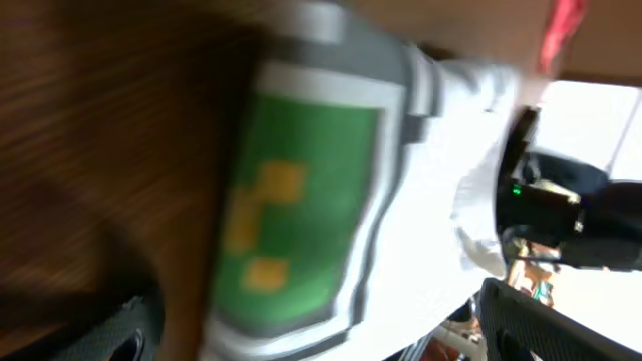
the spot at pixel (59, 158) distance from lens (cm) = 7.0
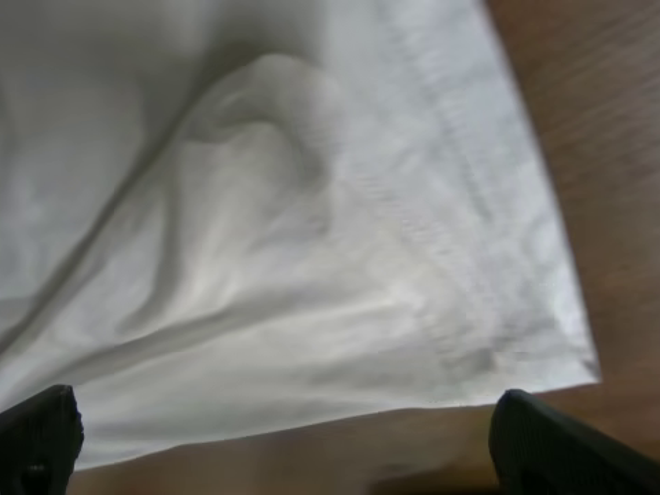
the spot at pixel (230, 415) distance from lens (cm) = 24.9
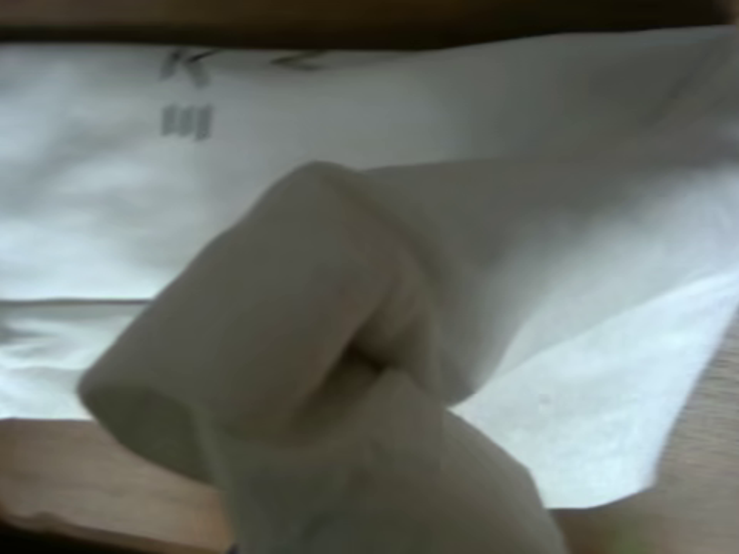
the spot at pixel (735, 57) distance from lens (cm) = 11.9
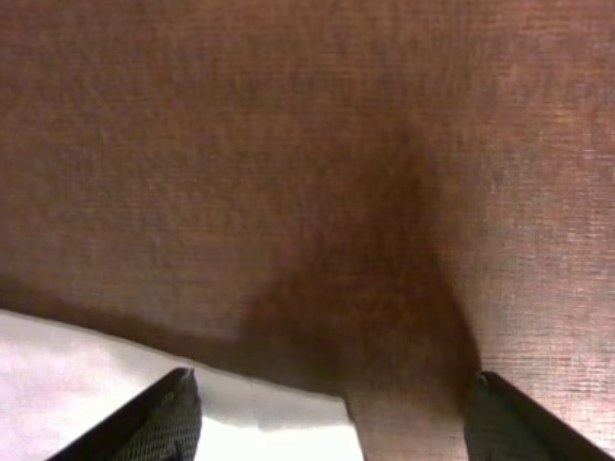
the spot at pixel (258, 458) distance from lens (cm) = 10.7
